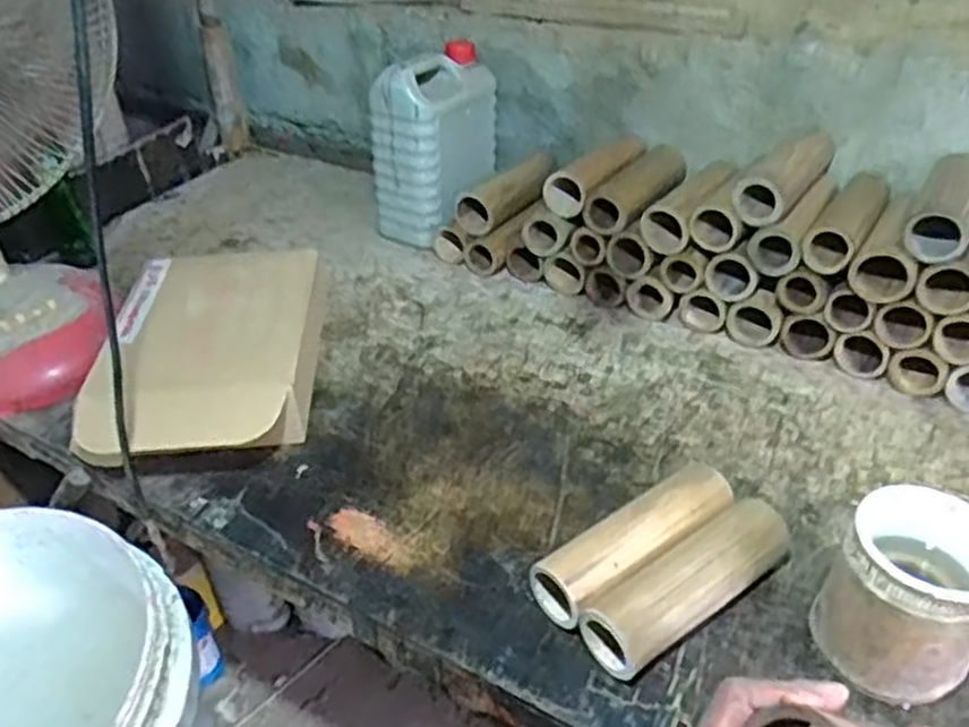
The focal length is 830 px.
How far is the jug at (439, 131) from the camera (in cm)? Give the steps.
Edge pixels: (421, 54), (431, 246)
True size ≈ 25.9 cm
Size in the image = √((431 - 421)² + (246 - 54)²) = 192 px
Distance = focal length × true size / size in the image = 830 × 25.9 / 192 = 112.0 cm
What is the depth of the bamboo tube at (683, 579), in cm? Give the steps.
Edge pixels: (592, 655), (777, 512)
True size ≈ 18.0 cm
Size in the image = √((777 - 592)² + (655 - 512)²) = 234 px
Distance = focal length × true size / size in the image = 830 × 18.0 / 234 = 63.8 cm
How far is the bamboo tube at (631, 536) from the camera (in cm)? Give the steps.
Edge pixels: (540, 609), (714, 469)
True size ≈ 18.1 cm
Size in the image = √((714 - 540)² + (609 - 469)²) = 223 px
Distance = focal length × true size / size in the image = 830 × 18.1 / 223 = 67.4 cm
